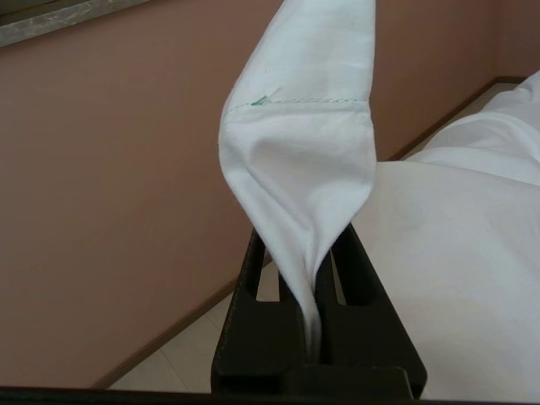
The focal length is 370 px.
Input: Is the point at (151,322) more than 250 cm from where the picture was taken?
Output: no
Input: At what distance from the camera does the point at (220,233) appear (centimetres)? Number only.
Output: 130.6
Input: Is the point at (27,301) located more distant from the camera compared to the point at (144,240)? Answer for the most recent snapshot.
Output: no
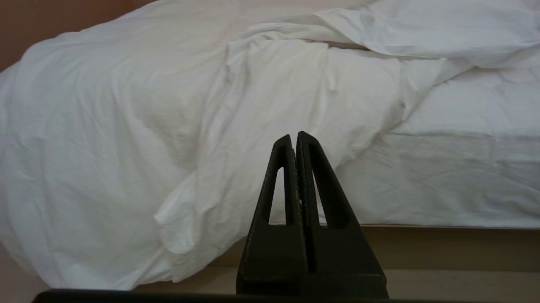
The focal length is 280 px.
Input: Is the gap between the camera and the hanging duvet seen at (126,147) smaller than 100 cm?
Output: yes
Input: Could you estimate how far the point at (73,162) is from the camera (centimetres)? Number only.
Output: 47.0
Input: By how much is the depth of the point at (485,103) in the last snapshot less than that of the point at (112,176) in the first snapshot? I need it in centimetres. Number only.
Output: 52.5
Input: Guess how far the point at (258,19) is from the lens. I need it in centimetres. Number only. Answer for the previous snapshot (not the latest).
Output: 114.3
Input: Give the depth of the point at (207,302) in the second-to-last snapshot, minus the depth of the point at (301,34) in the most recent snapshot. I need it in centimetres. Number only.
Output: 84.8
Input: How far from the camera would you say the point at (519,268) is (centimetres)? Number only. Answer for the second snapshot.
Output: 78.6
